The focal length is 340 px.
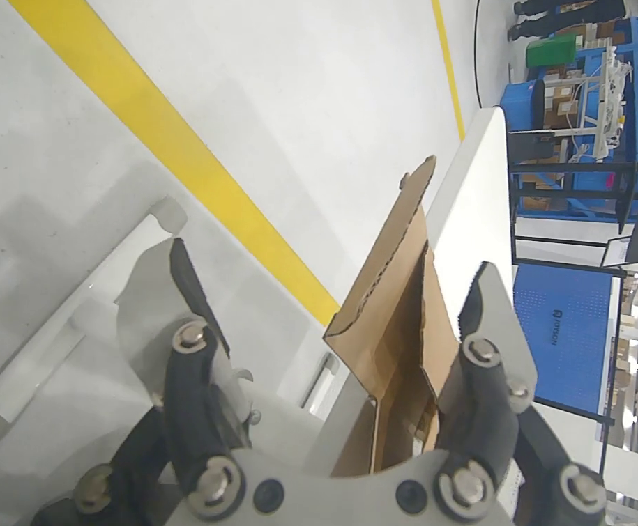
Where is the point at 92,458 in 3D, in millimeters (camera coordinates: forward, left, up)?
(624, 422, -364)

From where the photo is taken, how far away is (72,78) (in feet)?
1.753

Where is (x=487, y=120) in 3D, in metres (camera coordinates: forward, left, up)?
(0.243, -0.129, 0.110)

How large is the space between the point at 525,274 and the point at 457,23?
9.690 feet

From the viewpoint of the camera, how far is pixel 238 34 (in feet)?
2.459

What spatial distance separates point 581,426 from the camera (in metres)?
2.670

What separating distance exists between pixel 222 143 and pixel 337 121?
451mm

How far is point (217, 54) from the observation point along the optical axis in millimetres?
719

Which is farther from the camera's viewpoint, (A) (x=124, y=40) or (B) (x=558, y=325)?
(B) (x=558, y=325)

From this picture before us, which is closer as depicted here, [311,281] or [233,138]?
[233,138]

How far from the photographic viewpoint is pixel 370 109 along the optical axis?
47.26 inches

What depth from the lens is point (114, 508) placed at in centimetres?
6.9

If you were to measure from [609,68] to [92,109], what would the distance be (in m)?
3.115

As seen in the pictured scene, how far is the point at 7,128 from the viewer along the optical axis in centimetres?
48.2

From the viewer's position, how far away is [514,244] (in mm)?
3680

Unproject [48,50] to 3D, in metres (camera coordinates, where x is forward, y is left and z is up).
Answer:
(0.502, 0.413, 0.323)

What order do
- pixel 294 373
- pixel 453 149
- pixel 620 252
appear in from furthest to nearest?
pixel 620 252, pixel 453 149, pixel 294 373

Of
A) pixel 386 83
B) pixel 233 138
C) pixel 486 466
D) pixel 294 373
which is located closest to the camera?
pixel 486 466

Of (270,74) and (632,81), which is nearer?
(270,74)

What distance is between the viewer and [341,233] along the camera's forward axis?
116.2 centimetres

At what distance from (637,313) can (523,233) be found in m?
3.000

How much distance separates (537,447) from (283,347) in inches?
38.10

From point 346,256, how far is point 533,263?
3.502 m
